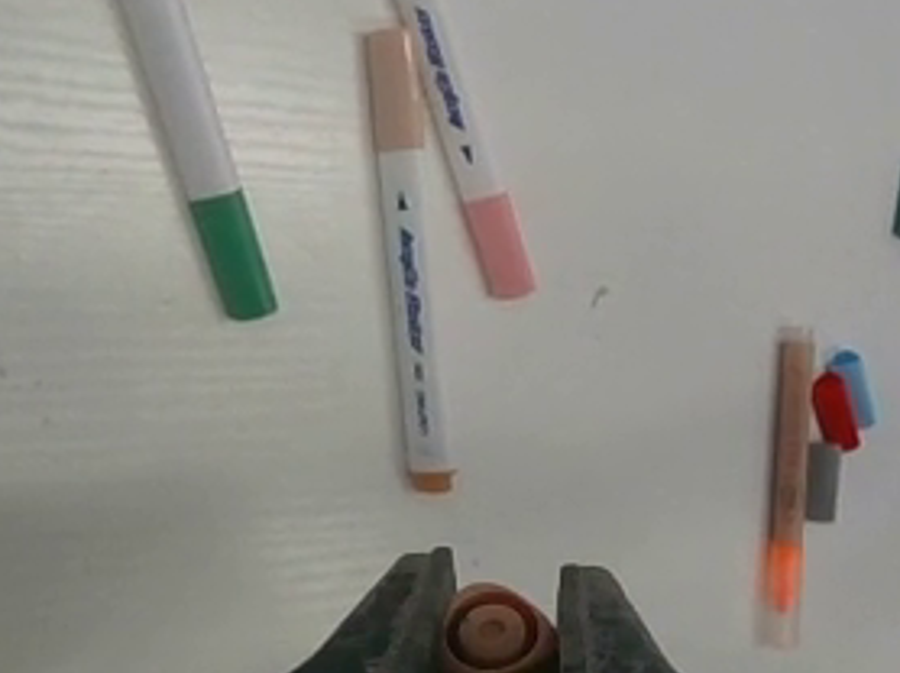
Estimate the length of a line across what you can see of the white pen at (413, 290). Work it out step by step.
Actual span ~ 12.1 cm
Edge pixels: (388, 30), (433, 490)
Span in the image = sqrt((433 - 388)**2 + (490 - 30)**2) = 462 px
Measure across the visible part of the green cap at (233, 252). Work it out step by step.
Actual span ~ 2.9 cm
Edge pixels: (215, 198), (255, 317)
Span in the image = sqrt((255 - 215)**2 + (317 - 198)**2) = 126 px
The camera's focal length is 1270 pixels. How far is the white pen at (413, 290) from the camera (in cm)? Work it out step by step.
Distance = focal length * actual span / span in the image = 1270 * 12.1 / 462 = 33.3 cm
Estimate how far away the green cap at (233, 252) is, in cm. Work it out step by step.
Distance = focal length * actual span / span in the image = 1270 * 2.9 / 126 = 29.2 cm
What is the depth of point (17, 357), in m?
0.27
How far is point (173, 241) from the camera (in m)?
0.29
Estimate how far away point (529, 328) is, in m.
0.37
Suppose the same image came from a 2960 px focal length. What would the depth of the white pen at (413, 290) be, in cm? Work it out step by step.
Distance = focal length * actual span / span in the image = 2960 * 12.1 / 462 = 77.5 cm
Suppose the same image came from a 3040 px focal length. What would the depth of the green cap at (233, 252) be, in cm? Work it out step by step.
Distance = focal length * actual span / span in the image = 3040 * 2.9 / 126 = 70.0 cm
